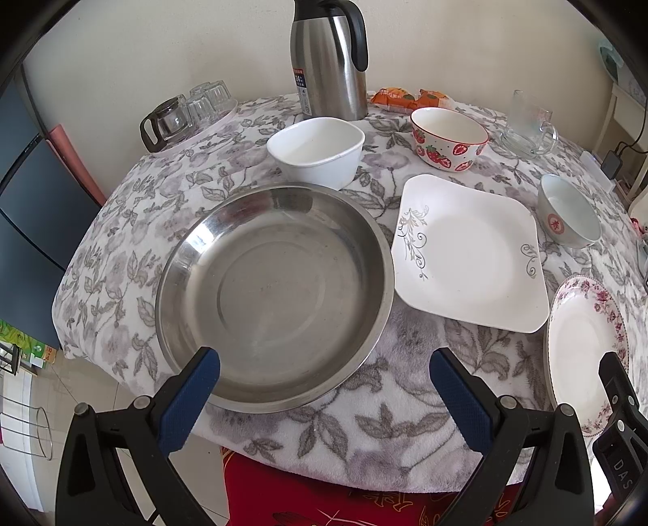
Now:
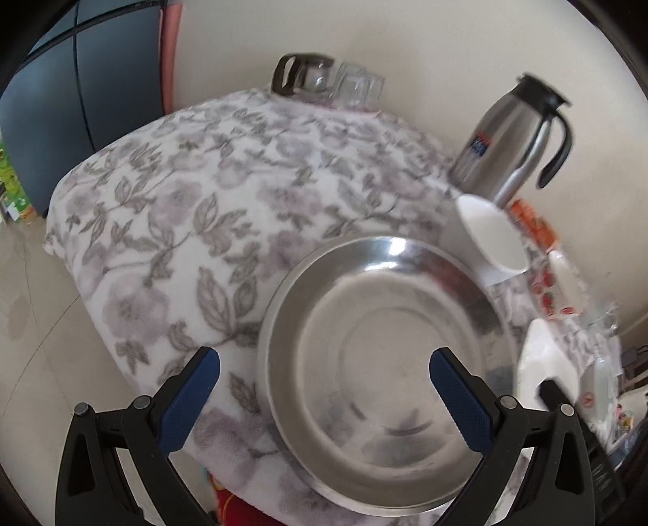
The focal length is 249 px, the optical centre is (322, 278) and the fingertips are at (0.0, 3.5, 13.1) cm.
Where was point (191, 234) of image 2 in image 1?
[128, 283]
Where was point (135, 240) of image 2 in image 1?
[104, 307]
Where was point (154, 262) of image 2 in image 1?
[116, 312]
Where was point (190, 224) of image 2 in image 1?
[127, 277]
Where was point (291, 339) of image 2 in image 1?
[180, 320]
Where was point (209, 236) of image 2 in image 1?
[137, 278]
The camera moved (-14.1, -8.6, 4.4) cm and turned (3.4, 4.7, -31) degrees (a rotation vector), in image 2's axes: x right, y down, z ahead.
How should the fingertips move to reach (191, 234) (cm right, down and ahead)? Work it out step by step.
Same point in image 1: (128, 283)
Lens distortion: too large to triangulate
Depth by eye ≈ 21.2 cm
Right of the camera ≈ -12.5 cm
Down from the camera ≈ -4.2 cm
From the fingertips = (right, down, depth) - fingertips = (-12.5, -4.2, 21.2) - (0.0, 3.5, 13.1) = (-12.5, -7.7, 8.1) cm
Between the fingers? no
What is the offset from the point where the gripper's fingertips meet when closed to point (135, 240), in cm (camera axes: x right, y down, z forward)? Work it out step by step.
Same point in image 1: (104, 307)
Lens distortion: too large to triangulate
Depth by eye ≈ 19.4 cm
Right of the camera ≈ -18.6 cm
Down from the camera ≈ -3.8 cm
From the fingertips = (right, down, depth) - fingertips = (-18.6, -3.8, 19.4) - (0.0, 3.5, 13.1) = (-18.6, -7.3, 6.3) cm
Between the fingers? no
